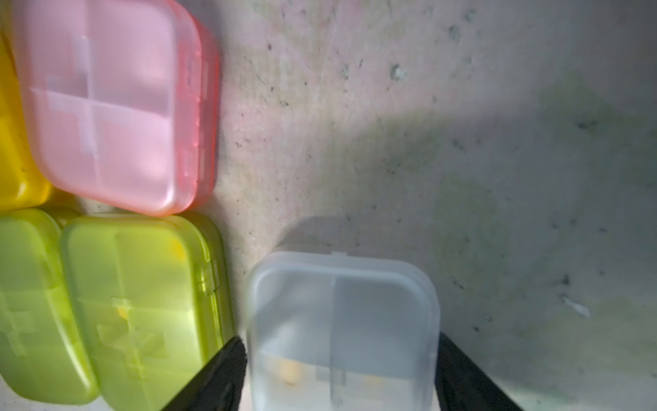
Question: Can you confirm the jaws are lined up with the green lid near (x=144, y=266) to within 2 inches?
A. No
B. Yes
Answer: A

Question: What forward advance puts the fingertips level with the green lid near (x=144, y=266)?
A. 0.8 inches
B. 0.4 inches
C. 1.7 inches
Answer: B

